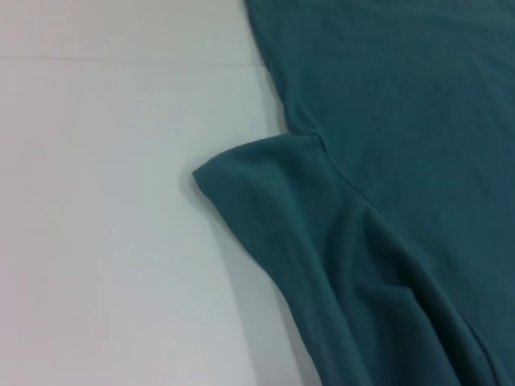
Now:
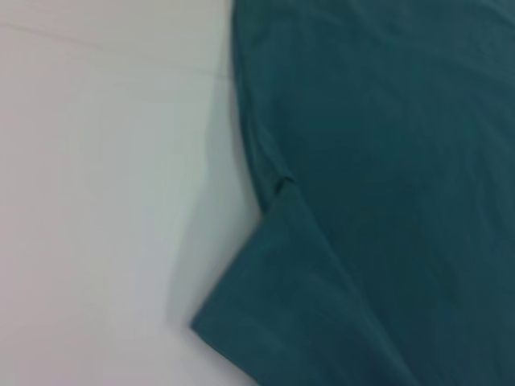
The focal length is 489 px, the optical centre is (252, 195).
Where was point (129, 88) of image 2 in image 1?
[201, 88]
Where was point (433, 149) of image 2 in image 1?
[447, 89]
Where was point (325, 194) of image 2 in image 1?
[372, 137]
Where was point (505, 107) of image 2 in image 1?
[497, 47]
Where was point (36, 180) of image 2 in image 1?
[161, 163]
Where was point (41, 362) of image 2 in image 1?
[209, 279]
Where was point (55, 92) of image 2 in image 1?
[151, 101]
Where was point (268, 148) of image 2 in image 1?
[318, 111]
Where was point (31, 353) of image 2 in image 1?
[201, 274]
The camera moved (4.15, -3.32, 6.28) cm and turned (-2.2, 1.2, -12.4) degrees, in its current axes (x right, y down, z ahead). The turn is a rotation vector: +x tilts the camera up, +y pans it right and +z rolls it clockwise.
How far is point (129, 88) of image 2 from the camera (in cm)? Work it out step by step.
Same point in image 1: (201, 88)
Lens distortion: small
Corrected for the turn = (201, 88) rotated by (2.2, -1.2, 12.4) degrees = (217, 58)
Shift in x = 217 − 129 = 88 px
Pixels from centre = 217 − 252 = -35 px
Depth = (focal length × move right − pixels from centre × move ahead) ÷ shift = (489 × 4.15 − (-35) × 6.28) ÷ 88 = (2029.35 − (-219.8)) ÷ 88 = 2249.15 ÷ 88 = 25.6 cm
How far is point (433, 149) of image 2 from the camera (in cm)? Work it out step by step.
Same point in image 1: (447, 89)
Lens distortion: small
Corrected for the turn = (447, 89) rotated by (2.2, -1.2, 12.4) degrees = (457, 114)
Shift in y = 114 − 149 = -35 px
Pixels from centre = 114 − 195 = -81 px
Depth = (focal length × move down − pixels from centre × move ahead) ÷ shift = (489 × (-3.32) − (-81) × 6.28) ÷ (-35) = (-1623.48 − (-508.68)) ÷ (-35) = -1114.8 ÷ (-35) = 31.9 cm
